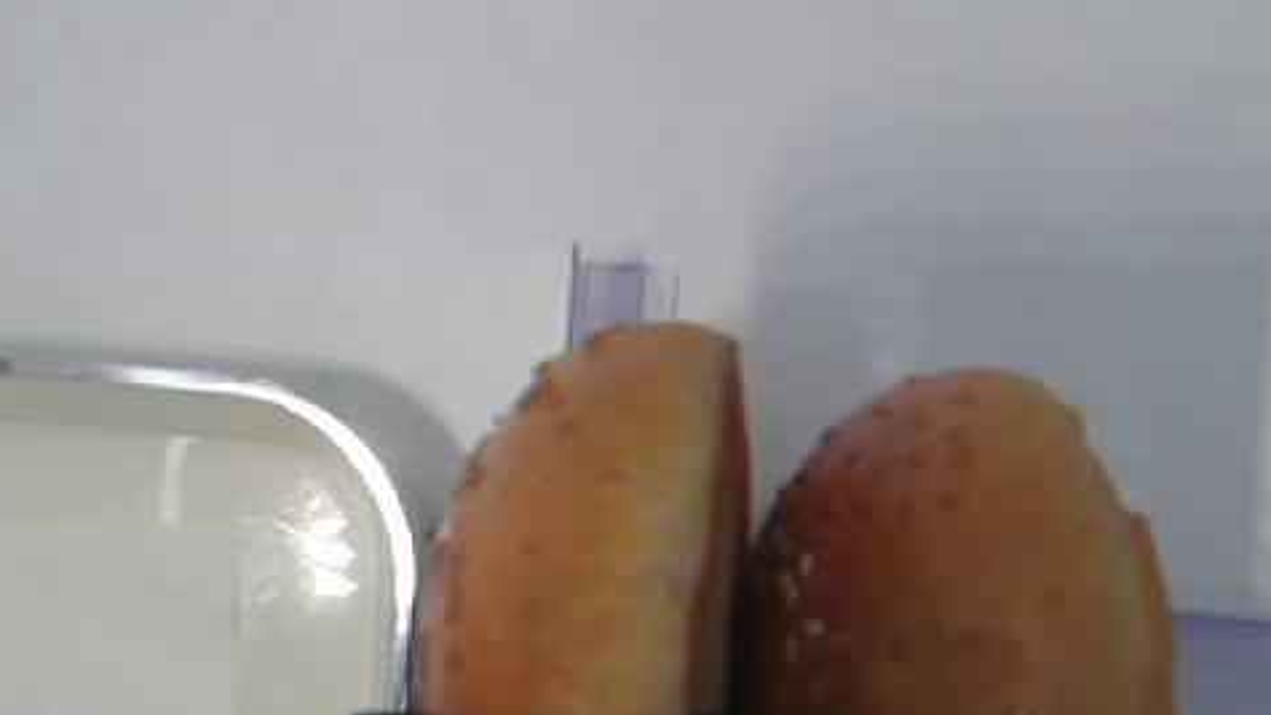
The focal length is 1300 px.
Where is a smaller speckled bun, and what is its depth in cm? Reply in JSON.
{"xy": [964, 684], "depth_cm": 11.8}
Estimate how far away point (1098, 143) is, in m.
0.197
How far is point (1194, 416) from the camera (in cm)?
19.9
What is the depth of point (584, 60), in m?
0.206
